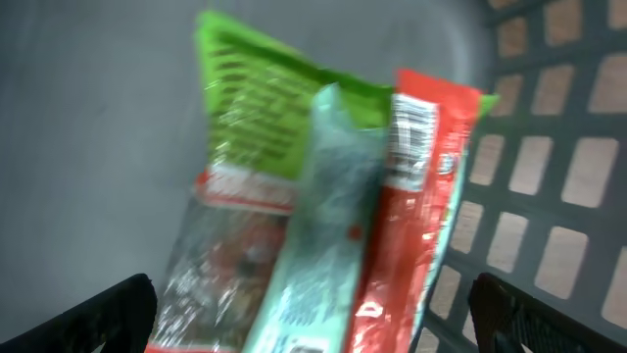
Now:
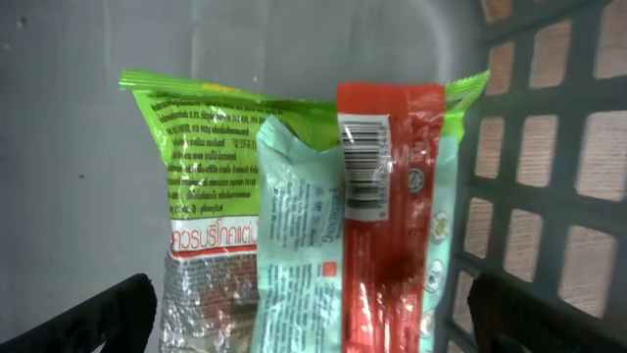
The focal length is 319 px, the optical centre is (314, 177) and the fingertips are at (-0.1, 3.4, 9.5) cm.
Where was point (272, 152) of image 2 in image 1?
[326, 117]
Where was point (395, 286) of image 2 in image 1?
[411, 255]
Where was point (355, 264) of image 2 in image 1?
[383, 228]
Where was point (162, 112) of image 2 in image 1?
[227, 57]
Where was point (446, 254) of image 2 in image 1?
[444, 240]
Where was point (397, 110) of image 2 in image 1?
[444, 102]
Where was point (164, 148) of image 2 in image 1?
[209, 94]
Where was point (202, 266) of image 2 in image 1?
[229, 215]
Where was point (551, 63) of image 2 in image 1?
[552, 96]
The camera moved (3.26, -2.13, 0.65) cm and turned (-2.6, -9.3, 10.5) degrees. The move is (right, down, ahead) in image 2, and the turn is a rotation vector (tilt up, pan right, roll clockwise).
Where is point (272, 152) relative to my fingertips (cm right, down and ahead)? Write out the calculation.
In image 1: (326, 117)
Lens distortion: small
Without the rotation = (326, 117) rotated by (2.6, 9.3, -10.5) degrees = (366, 95)
Parallax in x = 366 - 272 = 94 px
Pixels from centre = 366 - 314 = 52 px
Depth = (focal length × move right - pixels from centre × move ahead) / parallax = (319 × 3.26 - 52 × 0.65) / 94 = (1039.94 - 33.8) / 94 = 1006.14 / 94 = 10.7 cm
Right of the camera = (x - centre x) × depth / focal length = (272 - 314) × 10.7 / 319 = -1.4 cm
Down from the camera = (y - centre y) × depth / focal length = (152 - 177) × 10.7 / 319 = -0.8 cm
From the fingertips = (right, down, depth) - fingertips = (-1.4, -0.8, 10.7) - (-0.1, 3.4, 9.5) = (-1.3, -4.2, 1.2) cm
Between the fingers? no
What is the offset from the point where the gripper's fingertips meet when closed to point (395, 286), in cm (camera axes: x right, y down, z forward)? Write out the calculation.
In image 1: (411, 255)
Lens distortion: small
Without the rotation = (411, 255) rotated by (2.6, 9.3, -10.5) degrees = (482, 220)
Parallax in x = 482 - 395 = 87 px
Pixels from centre = 482 - 314 = 168 px
Depth = (focal length × move right - pixels from centre × move ahead) / parallax = (319 × 3.26 - 168 × 0.65) / 87 = (1039.94 - 109.2) / 87 = 930.74 / 87 = 10.7 cm
Right of the camera = (x - centre x) × depth / focal length = (395 - 314) × 10.7 / 319 = 2.7 cm
Down from the camera = (y - centre y) × depth / focal length = (286 - 177) × 10.7 / 319 = 3.7 cm
From the fingertips = (right, down, depth) - fingertips = (2.7, 3.7, 10.7) - (-0.1, 3.4, 9.5) = (2.8, 0.3, 1.2) cm
Between the fingers? maybe
